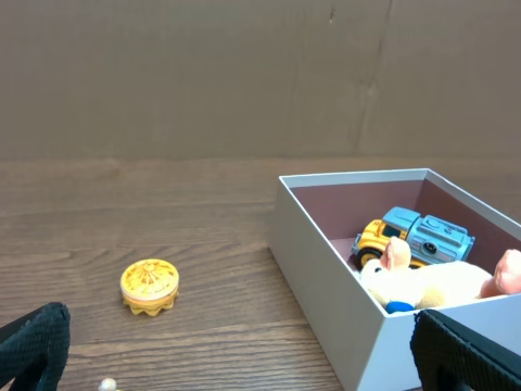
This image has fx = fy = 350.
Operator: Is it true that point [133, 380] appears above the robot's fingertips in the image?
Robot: No.
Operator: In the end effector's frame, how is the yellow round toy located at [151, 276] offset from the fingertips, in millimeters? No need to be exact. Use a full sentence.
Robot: Move 82 mm to the left, 132 mm down and 183 mm forward.
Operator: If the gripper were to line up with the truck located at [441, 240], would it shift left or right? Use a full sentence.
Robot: Horizontally, the truck located at [441, 240] is offset from the gripper to the right.
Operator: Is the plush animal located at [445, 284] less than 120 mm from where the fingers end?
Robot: no
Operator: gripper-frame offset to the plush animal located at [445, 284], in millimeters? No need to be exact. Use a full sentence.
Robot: Move 167 mm to the right, 119 mm down and 157 mm forward.
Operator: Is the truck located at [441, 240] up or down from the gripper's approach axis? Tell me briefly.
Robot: You'd move down.
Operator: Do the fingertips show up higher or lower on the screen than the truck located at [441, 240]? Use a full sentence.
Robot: In the image, the fingertips appear lower than the truck located at [441, 240].
